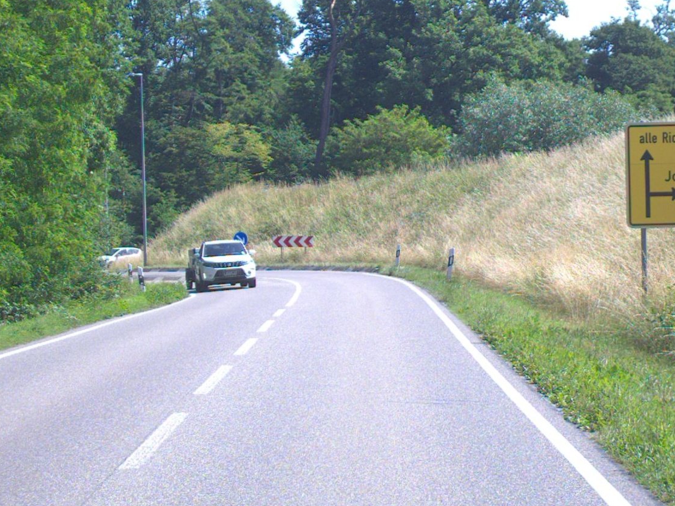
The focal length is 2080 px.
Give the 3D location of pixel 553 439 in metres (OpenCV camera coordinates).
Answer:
(1.55, 1.32, 14.83)

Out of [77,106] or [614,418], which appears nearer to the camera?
[614,418]

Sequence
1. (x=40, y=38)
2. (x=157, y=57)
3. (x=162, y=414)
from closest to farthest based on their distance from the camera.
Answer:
1. (x=162, y=414)
2. (x=40, y=38)
3. (x=157, y=57)

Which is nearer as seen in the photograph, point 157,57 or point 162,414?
point 162,414

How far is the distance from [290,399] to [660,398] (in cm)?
361

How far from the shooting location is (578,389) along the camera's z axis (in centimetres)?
1831

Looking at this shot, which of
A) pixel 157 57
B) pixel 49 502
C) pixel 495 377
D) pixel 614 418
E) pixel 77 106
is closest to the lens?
pixel 49 502

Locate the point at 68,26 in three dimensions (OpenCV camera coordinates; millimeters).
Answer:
(-5631, -4709, 43745)

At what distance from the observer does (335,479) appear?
12375 millimetres

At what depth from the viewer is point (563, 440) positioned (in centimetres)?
1471

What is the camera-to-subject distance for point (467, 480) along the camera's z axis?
1243cm

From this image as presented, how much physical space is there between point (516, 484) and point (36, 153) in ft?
108

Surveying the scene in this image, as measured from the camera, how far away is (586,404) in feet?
55.9

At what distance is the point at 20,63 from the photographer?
1387 inches

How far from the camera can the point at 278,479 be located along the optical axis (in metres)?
12.4

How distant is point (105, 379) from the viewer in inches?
800

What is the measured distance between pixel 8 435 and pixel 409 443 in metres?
2.90

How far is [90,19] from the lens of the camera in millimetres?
42591

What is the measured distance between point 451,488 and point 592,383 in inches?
260

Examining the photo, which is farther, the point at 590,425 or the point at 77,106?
the point at 77,106

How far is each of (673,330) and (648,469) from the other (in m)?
13.4

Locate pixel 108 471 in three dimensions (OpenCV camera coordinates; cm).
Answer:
(-141, 134, 1282)

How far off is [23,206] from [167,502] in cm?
3021
